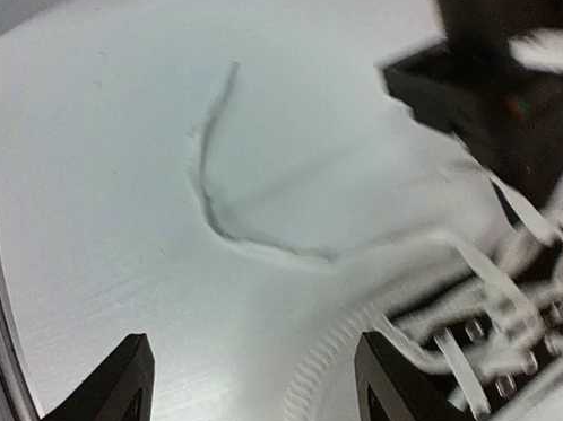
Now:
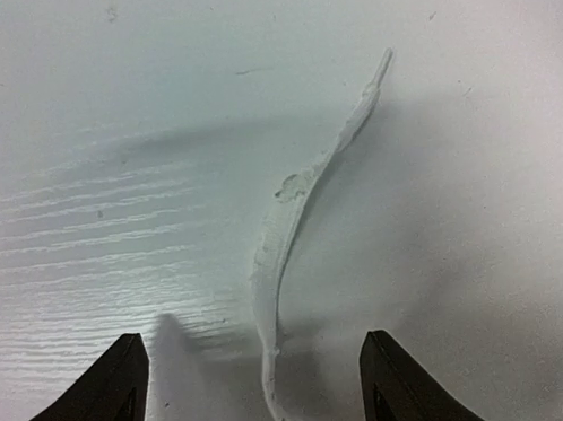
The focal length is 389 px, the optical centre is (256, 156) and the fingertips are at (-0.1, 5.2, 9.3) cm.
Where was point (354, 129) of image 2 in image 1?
[221, 100]
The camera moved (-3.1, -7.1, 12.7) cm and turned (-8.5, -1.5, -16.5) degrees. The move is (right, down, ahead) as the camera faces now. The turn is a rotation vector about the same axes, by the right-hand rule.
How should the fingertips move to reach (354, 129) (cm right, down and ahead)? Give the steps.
Same point in image 1: (221, 100)
Lens distortion: small
Without the rotation = (221, 100) rotated by (8.5, 1.5, 16.5) degrees = (256, 34)
Parallax in x = 256 - 354 = -98 px
Pixels from centre = 256 - 256 = 0 px
Depth = (focal length * move right - pixels from centre * move ahead) / parallax = (389 * (-3.1) - 0 * 12.7) / (-98) = (-1205.9 - 0) / (-98) = -1205.9 / (-98) = 12.3 cm
Right of the camera = (x - centre x) * depth / focal length = (354 - 256) * 12.3 / 389 = 3.1 cm
Down from the camera = (y - centre y) * depth / focal length = (129 - 156) * 12.3 / 389 = -0.9 cm
From the fingertips = (right, down, depth) - fingertips = (3.1, -0.9, 12.3) - (-0.1, 5.2, 9.3) = (3.2, -6.1, 3.0) cm
Between the fingers? no
